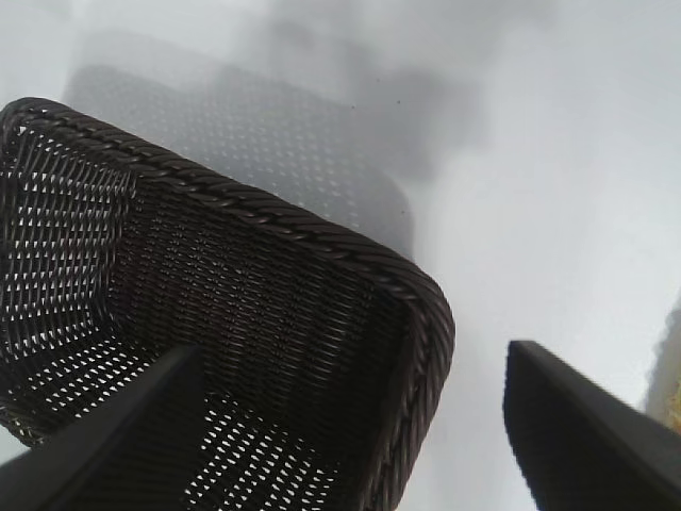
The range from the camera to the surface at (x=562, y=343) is 29.2 cm.
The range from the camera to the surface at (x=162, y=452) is 9.7 cm.
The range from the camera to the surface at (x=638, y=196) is 28.2 cm.
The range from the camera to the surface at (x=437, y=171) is 31.2 cm.
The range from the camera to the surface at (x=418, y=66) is 31.7 cm.
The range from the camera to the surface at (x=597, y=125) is 28.8 cm.
